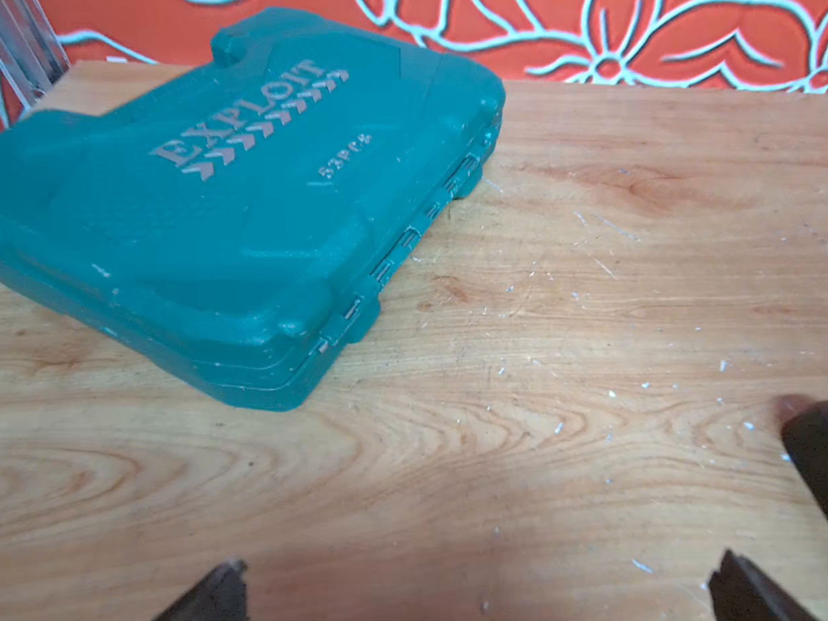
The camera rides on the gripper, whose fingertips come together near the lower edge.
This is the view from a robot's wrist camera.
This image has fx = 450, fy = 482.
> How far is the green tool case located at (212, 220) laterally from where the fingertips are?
Left 10.2 cm.
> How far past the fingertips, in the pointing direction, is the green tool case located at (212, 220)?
Around 11.9 cm.
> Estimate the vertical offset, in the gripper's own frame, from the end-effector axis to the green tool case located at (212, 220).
Up 4.2 cm.
